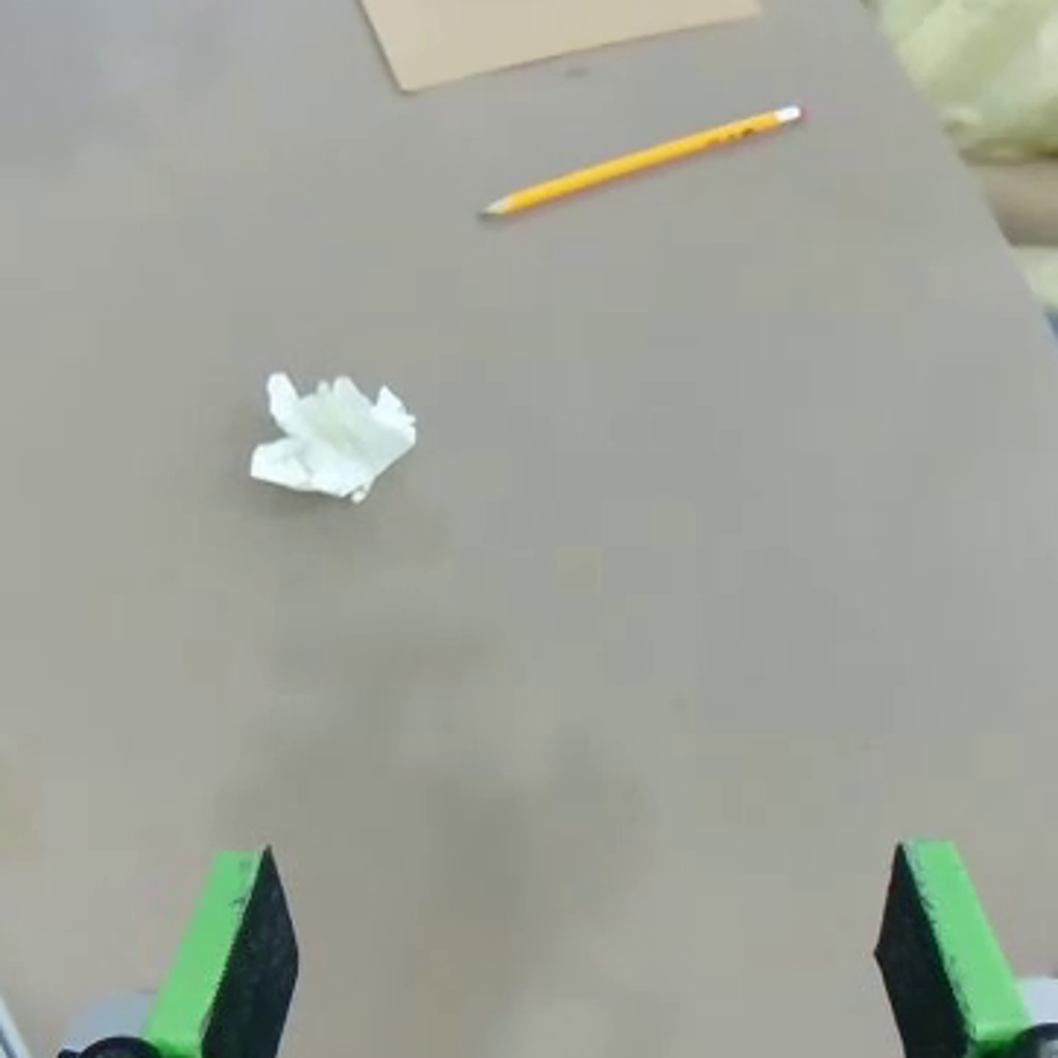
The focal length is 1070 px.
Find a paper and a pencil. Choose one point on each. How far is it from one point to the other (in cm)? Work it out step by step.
Paper: pixel (346, 436), depth ≈ 41.0 cm
Pencil: pixel (773, 121), depth ≈ 50.5 cm
Difference across the image ≈ 25.8 cm
Depth difference = 50.5 − 41.0 = 9.5 cm
Straight-line distance = √(difference across the image² + depth difference²) = √(25.8² + 9.5²) = 27.5 cm
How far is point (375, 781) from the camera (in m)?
0.416
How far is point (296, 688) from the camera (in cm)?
41.6
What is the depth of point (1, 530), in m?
0.399
